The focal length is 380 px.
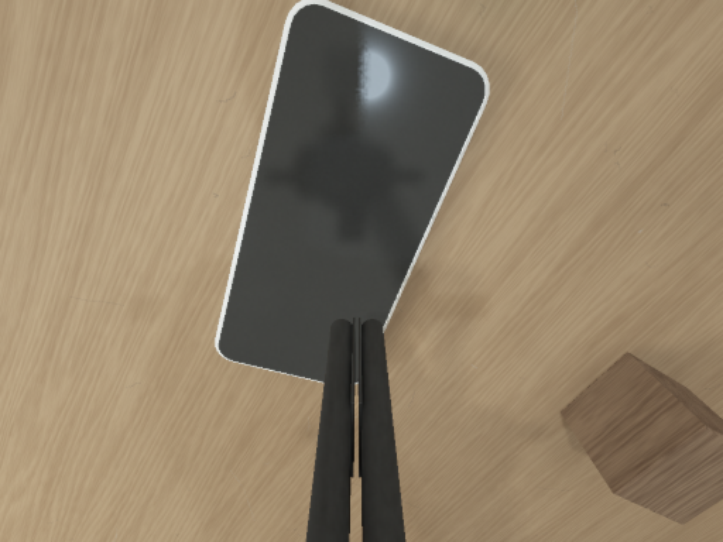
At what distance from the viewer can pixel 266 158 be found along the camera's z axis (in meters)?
0.140

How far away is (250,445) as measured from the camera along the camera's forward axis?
217 mm

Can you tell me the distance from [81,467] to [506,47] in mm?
300

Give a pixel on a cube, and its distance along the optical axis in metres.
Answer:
(651,439), 0.168 metres

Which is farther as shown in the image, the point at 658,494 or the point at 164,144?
the point at 658,494

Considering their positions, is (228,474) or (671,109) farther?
(228,474)

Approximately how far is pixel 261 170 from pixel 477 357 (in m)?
0.138

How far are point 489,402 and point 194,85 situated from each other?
20.4 centimetres

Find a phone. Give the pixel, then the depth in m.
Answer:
[342,184], 0.145 m

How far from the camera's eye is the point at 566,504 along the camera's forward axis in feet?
0.832

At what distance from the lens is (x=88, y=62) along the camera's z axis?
0.432 feet

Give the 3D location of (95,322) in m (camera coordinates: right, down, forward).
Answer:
(-0.124, 0.024, 0.178)

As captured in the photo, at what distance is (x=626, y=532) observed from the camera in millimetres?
271

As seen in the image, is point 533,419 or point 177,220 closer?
point 177,220

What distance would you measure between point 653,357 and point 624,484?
69 millimetres

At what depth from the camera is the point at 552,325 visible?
18.8 centimetres

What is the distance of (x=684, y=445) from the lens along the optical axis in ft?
0.518

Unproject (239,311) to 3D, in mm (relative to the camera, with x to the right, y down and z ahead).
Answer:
(-54, 18, 168)

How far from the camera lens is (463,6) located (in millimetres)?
129
